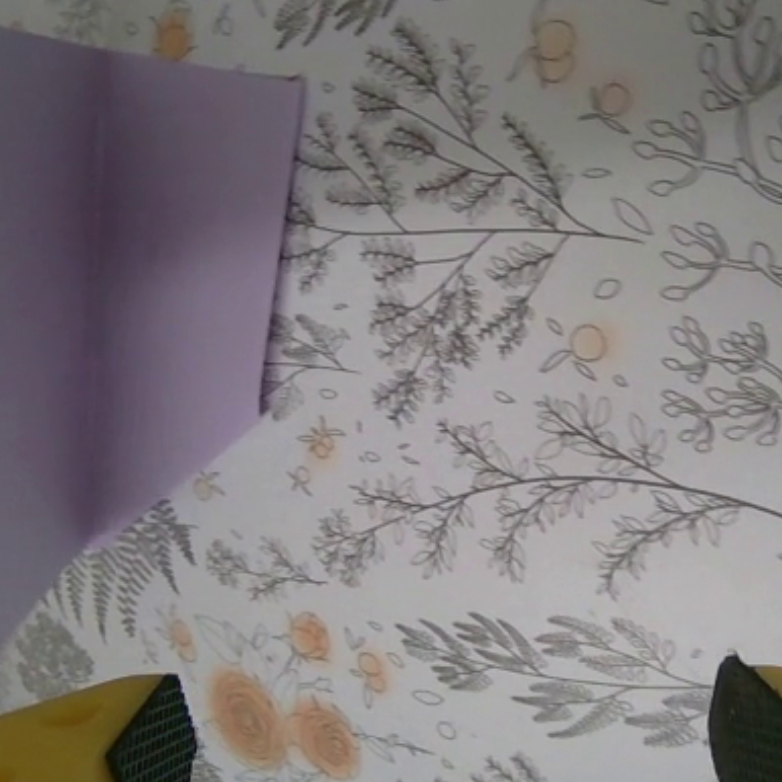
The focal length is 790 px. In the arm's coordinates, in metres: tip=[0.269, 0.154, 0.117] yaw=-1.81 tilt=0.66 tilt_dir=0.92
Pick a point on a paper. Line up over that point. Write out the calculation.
Paper: pixel (98, 325)
Going straight down, the gripper lands at: (720, 485)
Gap right in the picture ≈ -0.219 m
Gap up in the picture ≈ 0.030 m
Picture right, in the arm's axes = (cos(yaw), sin(yaw)) = (cos(-1.81), sin(-1.81)) = (-0.237, -0.972)
Picture up, in the arm's axes = (-sin(yaw), cos(yaw)) = (0.972, -0.237)
Move = gap right × picture right + gap up × picture up = -0.219 × (-0.237, -0.972) + 0.030 × (0.972, -0.237) = (0.081, 0.206) m
Goal = tip + move = (0.269, 0.154) + (0.081, 0.206) = (0.350, 0.360) m
Length of the move = √(0.081² + 0.206²) = 0.221 m
Lined up already (within 0.02 m)? 0.221 ≥ 0.02, so no
